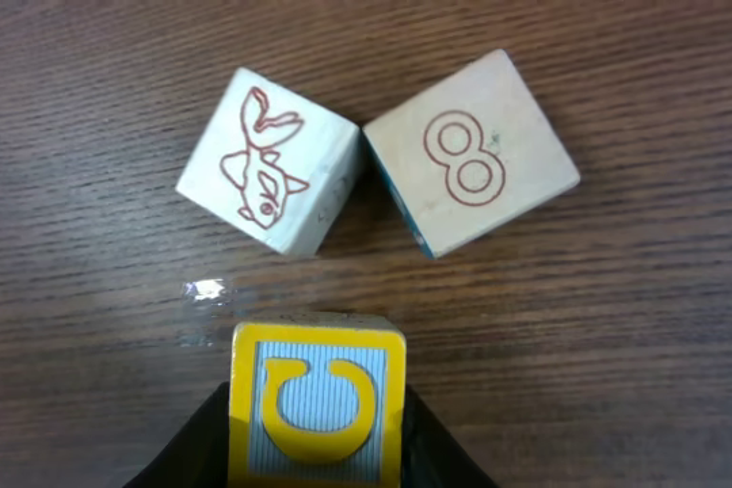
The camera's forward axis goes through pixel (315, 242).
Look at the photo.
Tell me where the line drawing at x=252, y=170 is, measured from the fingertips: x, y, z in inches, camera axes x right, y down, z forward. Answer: [-0.5, -2.0, -0.1]
